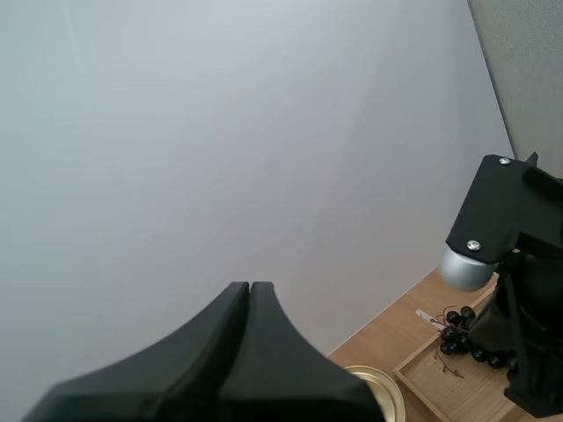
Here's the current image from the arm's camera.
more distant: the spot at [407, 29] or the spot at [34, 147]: the spot at [407, 29]
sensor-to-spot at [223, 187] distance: 55.1 centimetres
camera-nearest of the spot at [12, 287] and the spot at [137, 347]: the spot at [12, 287]
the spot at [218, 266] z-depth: 57.9 centimetres
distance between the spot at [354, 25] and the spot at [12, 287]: 65.6 centimetres
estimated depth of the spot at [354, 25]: 57.6 centimetres
